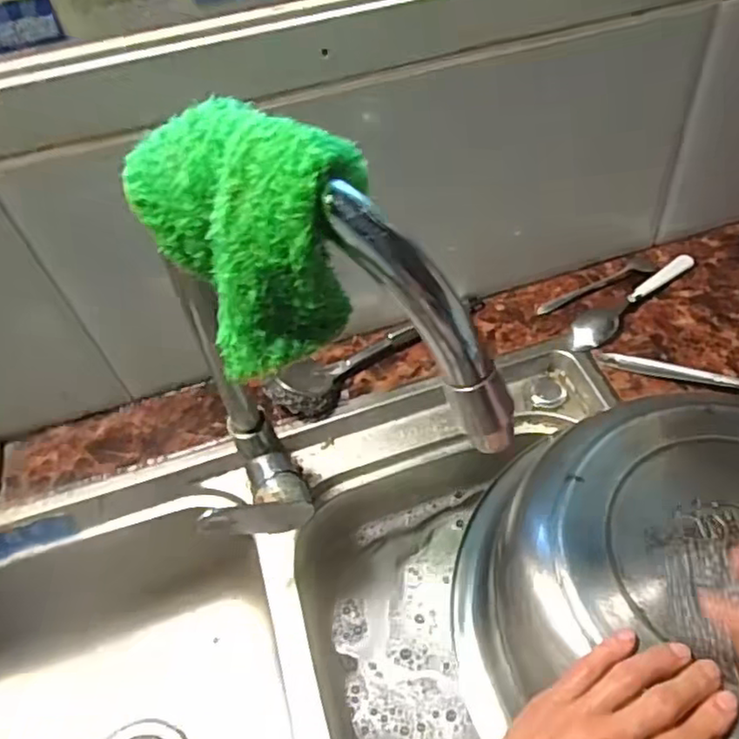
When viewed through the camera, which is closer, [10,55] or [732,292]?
[10,55]

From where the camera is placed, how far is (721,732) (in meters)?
0.321

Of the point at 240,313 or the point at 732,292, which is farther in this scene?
the point at 732,292

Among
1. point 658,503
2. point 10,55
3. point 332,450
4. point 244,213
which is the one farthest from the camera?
point 332,450

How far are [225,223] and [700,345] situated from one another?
1.742 feet

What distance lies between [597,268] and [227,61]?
1.413 ft

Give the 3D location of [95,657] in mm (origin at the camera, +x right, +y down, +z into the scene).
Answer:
(-284, 301, 705)

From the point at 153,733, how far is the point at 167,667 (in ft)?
0.197

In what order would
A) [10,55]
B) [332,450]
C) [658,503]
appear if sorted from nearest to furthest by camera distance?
[658,503] < [10,55] < [332,450]

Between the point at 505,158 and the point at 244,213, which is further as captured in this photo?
the point at 505,158

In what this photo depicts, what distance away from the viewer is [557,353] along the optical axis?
25.63 inches

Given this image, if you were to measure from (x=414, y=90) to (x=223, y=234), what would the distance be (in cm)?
53.4

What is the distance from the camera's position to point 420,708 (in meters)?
0.546

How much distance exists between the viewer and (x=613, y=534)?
1.328ft

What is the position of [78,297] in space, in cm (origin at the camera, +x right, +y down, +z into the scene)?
(-23.8, -6.0, 55.9)

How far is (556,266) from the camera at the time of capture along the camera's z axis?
0.741 meters

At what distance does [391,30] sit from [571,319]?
352 mm

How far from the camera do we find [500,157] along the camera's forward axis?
0.749 metres

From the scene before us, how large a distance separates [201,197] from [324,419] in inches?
14.71

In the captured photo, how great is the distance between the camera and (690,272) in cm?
68.8

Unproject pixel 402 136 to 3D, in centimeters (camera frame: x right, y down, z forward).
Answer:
(3.9, -26.6, 73.7)

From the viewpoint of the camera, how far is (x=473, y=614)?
0.485 m

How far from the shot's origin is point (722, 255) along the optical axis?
0.696 meters
